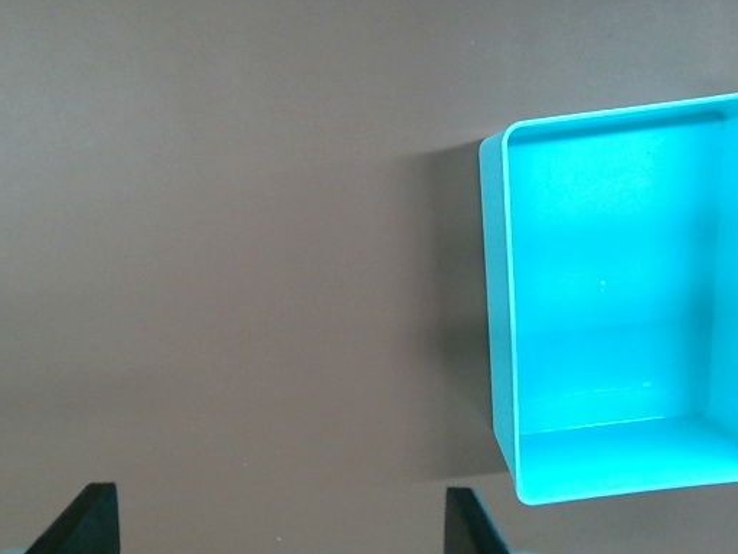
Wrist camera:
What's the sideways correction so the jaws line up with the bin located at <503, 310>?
right by 6.4 in
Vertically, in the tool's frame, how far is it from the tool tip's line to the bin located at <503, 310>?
up by 0.5 in
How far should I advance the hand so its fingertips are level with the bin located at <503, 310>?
11.8 in
